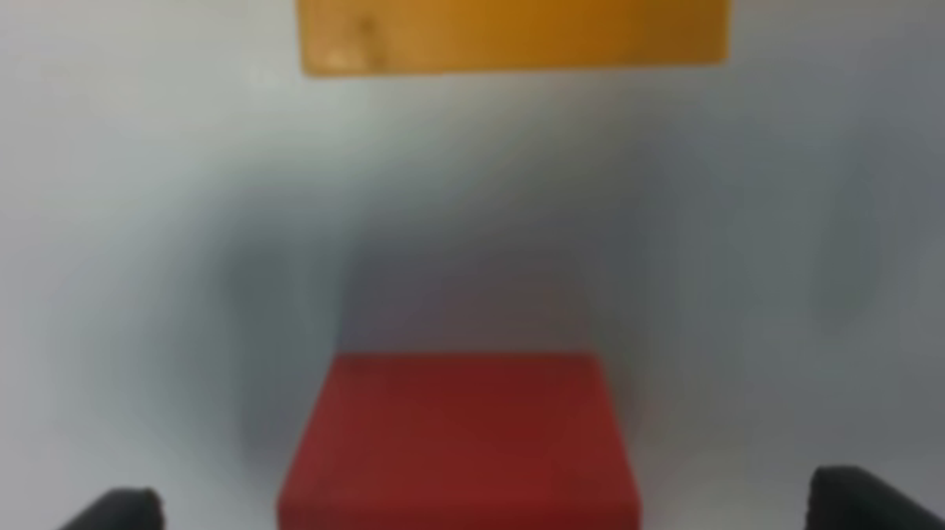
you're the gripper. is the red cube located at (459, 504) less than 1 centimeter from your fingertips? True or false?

False.

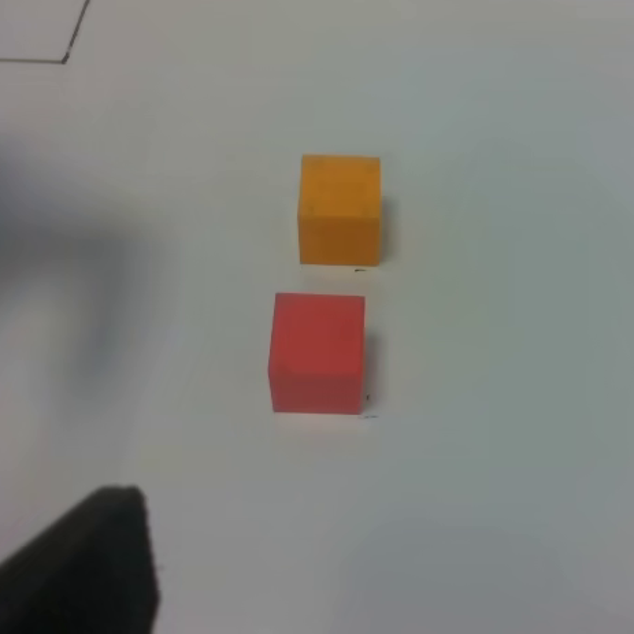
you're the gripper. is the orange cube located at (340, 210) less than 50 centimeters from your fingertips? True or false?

True.

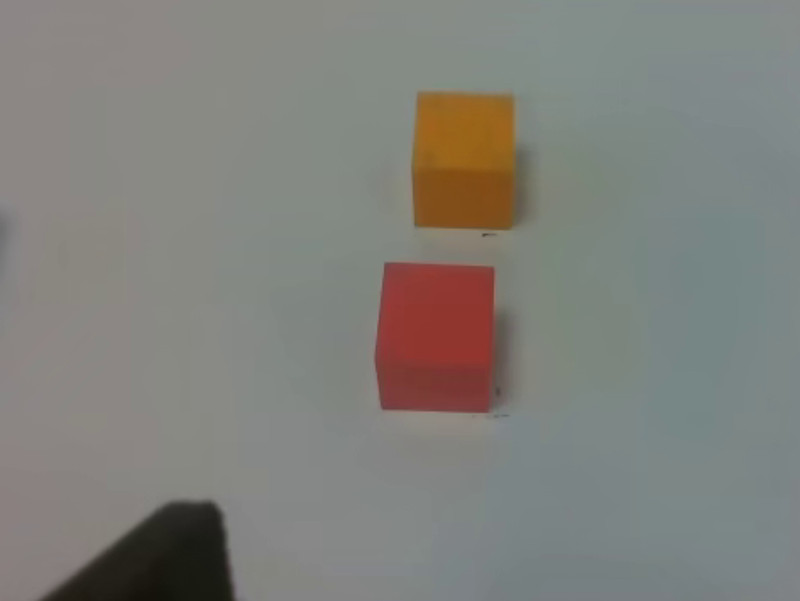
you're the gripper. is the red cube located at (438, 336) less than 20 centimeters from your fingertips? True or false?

False.

